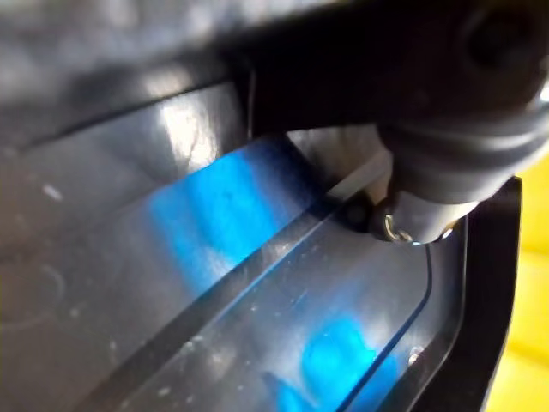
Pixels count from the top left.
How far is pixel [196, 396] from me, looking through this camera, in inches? The camera is 3.2 in from pixel [196, 396].
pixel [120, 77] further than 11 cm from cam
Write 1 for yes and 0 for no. 0
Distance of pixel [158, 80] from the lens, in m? Approximately 0.071 m.
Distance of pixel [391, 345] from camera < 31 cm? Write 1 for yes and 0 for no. 1
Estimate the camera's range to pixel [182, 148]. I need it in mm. It's 80 mm away.
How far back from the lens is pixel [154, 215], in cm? Pixel [154, 215] sits about 7.2 cm away.
